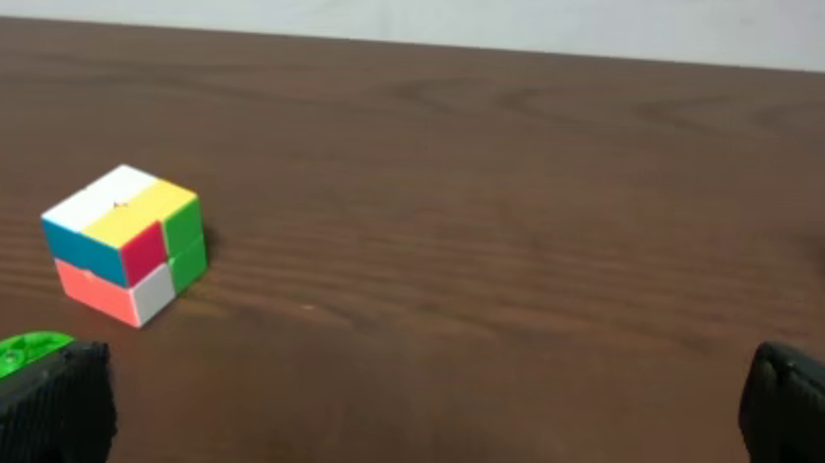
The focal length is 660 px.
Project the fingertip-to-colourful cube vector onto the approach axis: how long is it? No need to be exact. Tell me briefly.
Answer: 7 inches in the pointing direction.
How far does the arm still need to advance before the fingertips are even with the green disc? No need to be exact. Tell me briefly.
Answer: About 5 inches, forward only.
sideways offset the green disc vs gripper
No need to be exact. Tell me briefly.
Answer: Just about 6 inches left.
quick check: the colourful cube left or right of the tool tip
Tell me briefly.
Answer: My answer: left.
